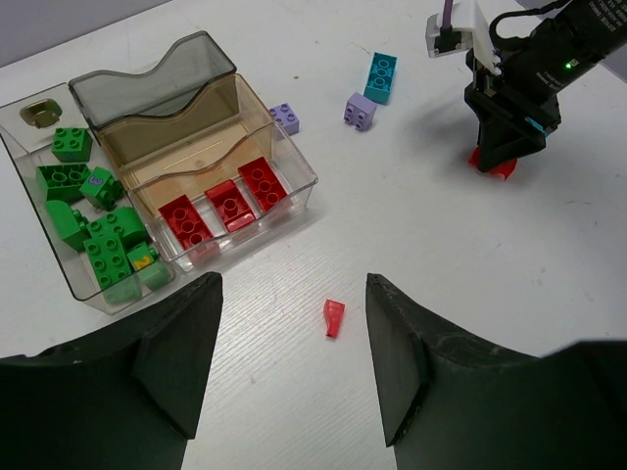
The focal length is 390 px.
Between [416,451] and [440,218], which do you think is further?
[440,218]

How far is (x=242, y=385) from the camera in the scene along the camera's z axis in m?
0.352

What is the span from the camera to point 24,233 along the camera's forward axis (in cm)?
39.6

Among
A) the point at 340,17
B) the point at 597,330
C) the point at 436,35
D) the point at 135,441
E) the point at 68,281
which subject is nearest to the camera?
the point at 135,441

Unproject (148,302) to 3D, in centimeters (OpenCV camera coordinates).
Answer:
(-15.6, 6.3, 37.9)

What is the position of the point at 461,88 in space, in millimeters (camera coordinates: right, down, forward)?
(211, -203, 517)

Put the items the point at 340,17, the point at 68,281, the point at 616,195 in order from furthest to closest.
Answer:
the point at 340,17 > the point at 616,195 > the point at 68,281

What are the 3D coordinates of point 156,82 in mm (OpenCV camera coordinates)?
(-178, -186, 454)

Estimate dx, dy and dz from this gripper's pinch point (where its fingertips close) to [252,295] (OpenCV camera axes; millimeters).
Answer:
(-49, 40, 237)

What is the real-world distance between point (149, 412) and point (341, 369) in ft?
0.990

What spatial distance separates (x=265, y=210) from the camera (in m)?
0.398

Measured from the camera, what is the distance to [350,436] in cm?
34.2

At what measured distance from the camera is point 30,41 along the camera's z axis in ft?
1.570

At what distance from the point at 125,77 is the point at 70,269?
22.5 centimetres

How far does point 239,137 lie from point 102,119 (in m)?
0.162

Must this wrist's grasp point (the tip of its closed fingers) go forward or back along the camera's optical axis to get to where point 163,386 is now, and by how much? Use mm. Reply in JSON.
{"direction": "back", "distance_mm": 60}

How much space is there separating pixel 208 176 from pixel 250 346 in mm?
177

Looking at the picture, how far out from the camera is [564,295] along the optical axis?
1.338 ft

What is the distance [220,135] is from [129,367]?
41.8 centimetres

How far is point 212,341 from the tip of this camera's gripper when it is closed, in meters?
0.037

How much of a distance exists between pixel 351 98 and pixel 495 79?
0.527ft

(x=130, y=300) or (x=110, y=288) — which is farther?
(x=130, y=300)

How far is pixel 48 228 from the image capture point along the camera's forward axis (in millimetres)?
347

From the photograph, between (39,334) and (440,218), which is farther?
(440,218)

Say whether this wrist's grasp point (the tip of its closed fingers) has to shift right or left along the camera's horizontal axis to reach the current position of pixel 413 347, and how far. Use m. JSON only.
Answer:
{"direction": "right", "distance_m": 0.028}

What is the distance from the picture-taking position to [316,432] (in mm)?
341

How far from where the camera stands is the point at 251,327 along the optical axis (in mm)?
374
